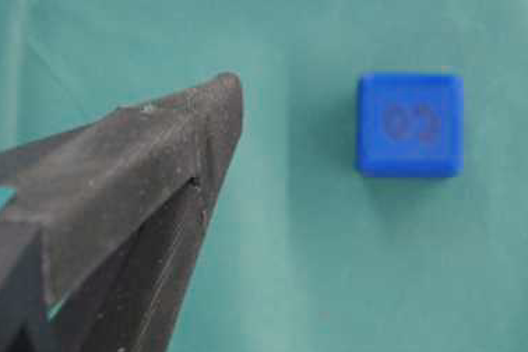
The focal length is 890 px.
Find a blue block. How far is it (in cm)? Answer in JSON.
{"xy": [409, 126], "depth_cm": 32.3}
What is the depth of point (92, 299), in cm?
12.6
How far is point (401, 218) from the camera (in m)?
0.36
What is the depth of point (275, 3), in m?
0.38
